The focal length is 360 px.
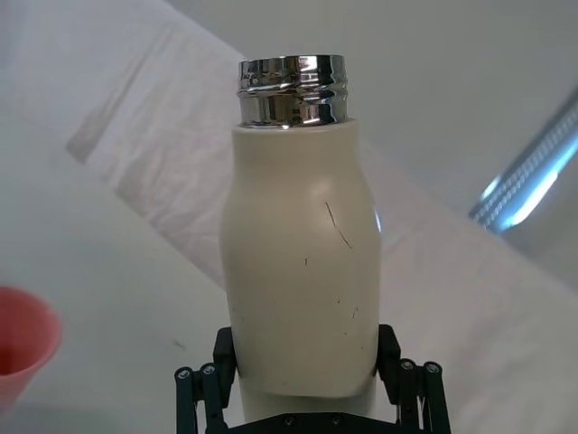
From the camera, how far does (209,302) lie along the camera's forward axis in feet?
1.642

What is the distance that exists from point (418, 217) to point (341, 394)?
0.426 metres

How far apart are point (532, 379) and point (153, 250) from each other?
0.580 metres

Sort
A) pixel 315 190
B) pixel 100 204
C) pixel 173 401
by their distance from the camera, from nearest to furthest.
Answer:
pixel 315 190 → pixel 173 401 → pixel 100 204

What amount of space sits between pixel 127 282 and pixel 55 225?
116 mm

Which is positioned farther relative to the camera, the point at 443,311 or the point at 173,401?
the point at 443,311

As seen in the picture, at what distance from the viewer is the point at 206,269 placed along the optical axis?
62.4 cm

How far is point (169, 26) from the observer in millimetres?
622

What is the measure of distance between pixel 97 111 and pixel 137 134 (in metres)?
0.098

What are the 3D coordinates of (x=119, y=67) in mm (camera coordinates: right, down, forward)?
(-317, -286, 648)

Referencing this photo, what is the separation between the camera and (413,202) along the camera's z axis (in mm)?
533

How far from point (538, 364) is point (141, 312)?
0.541 metres

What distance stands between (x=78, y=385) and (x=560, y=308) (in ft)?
1.929

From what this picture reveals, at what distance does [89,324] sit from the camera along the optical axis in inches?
13.23

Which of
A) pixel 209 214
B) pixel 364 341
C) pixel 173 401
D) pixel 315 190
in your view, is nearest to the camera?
pixel 315 190

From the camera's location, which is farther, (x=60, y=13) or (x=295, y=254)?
(x=60, y=13)

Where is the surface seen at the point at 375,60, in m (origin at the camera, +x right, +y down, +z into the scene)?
(0.163, -0.320, 0.696)

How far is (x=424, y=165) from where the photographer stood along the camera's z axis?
2.467 feet

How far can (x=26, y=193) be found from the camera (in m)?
0.452

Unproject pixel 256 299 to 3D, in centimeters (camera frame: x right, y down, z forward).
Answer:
(-1.4, 3.0, 13.8)

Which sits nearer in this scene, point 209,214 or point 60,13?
point 209,214

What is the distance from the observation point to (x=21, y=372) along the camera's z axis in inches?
6.80

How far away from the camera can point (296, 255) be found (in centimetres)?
12.5
